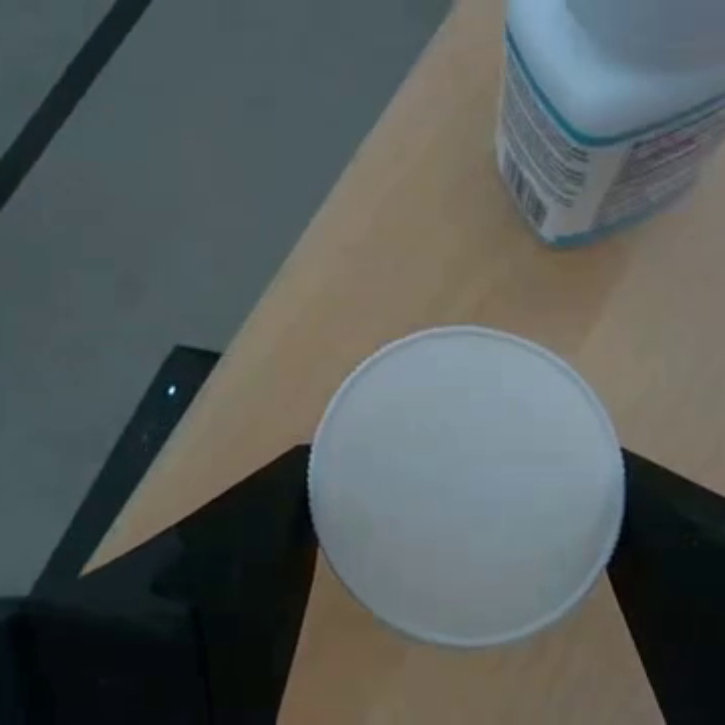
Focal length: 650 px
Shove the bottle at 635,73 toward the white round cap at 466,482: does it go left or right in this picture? left
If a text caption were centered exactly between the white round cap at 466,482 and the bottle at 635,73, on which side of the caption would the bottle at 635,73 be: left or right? right
